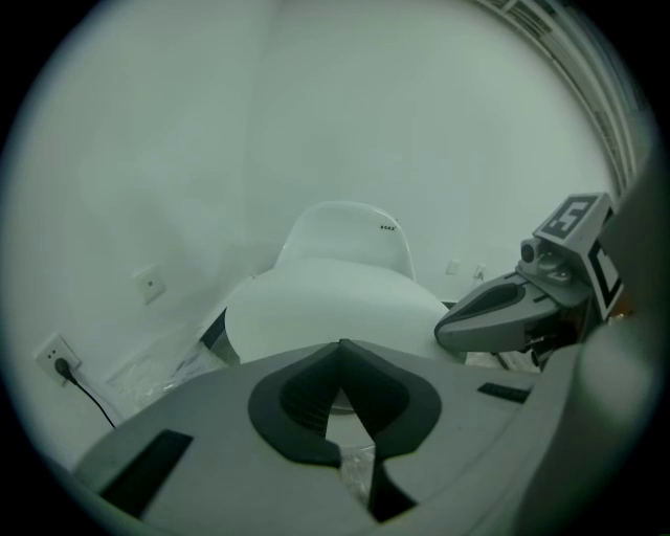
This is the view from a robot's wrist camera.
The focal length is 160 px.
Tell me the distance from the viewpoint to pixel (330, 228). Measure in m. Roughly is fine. About 0.46 m
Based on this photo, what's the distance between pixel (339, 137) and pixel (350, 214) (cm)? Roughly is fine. About 42 cm
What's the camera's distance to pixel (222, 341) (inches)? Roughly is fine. About 23 in
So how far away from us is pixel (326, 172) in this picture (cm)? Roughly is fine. About 65 cm
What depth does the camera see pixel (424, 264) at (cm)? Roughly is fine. About 81 cm
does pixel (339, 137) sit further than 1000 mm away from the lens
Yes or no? No
